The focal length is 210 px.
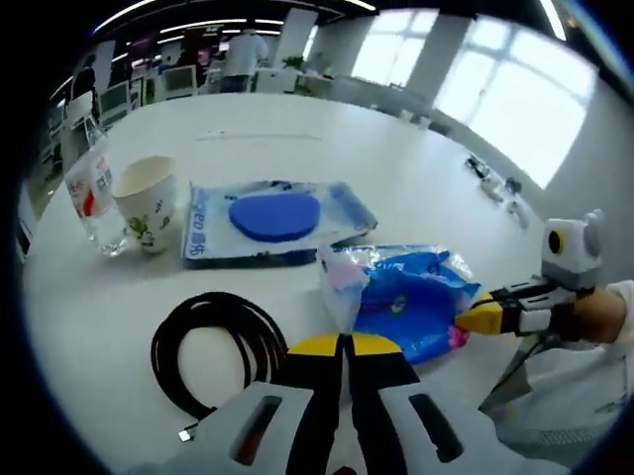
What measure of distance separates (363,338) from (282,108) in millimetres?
732

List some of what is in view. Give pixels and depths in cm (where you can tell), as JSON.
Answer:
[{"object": "white table", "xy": [296, 129], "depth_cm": 46.5}, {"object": "black cable coil", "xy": [213, 345]}, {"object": "water bottle", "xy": [94, 198]}, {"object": "crinkled blue plastic packet", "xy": [410, 297], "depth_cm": 14.4}, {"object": "blue disc", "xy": [271, 220], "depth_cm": 22.1}, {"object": "paper cup", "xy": [147, 198]}]

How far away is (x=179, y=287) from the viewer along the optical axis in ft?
0.489

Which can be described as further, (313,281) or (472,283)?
(313,281)

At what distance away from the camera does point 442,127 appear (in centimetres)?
207.8

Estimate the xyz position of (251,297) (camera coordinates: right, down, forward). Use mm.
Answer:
(-76, 47, 170)

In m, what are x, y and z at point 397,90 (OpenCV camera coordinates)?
(0.666, -1.699, 1.810)

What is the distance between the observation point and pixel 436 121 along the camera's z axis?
212.1cm

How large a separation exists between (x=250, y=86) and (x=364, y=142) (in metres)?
2.694

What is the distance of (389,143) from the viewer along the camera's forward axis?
588 mm

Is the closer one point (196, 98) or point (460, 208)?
point (460, 208)

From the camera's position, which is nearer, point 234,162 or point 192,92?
point 234,162

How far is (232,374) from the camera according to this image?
0.394 ft

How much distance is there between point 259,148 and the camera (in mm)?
347

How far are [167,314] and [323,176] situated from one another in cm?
29.4

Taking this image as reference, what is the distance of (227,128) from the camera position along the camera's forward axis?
38.7cm

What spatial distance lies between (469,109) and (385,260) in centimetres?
267.4

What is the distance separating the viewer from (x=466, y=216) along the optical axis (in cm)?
41.5
